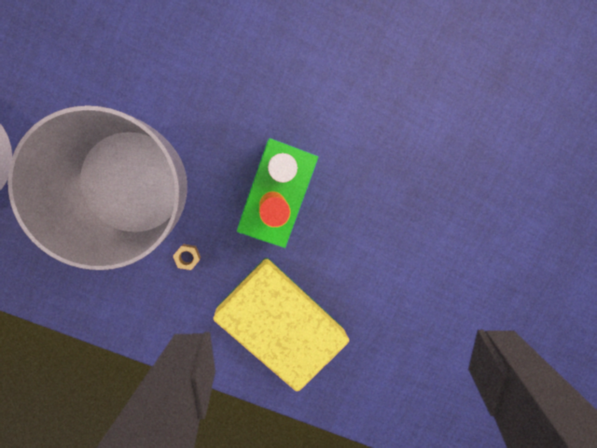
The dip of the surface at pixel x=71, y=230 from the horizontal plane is 84°.
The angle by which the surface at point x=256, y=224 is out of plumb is 90°.
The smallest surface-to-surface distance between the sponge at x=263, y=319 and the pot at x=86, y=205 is 7.6 centimeters.
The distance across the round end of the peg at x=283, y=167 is 1.9 centimeters.
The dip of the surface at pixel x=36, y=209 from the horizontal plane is 88°.
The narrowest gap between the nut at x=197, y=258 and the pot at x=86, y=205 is 2.0 centimeters.
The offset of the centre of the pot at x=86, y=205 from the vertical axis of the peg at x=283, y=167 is 12.4 centimeters.
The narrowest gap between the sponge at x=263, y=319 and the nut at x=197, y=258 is 4.0 centimeters.
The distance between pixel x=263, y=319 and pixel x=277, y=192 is 11.6 centimeters.
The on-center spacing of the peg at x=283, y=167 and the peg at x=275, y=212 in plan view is 2.8 centimeters.
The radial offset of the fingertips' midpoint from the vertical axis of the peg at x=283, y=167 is 4.1 centimeters.
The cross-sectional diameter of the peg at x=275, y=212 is 1.9 centimeters.
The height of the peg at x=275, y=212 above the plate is 4.3 centimeters.
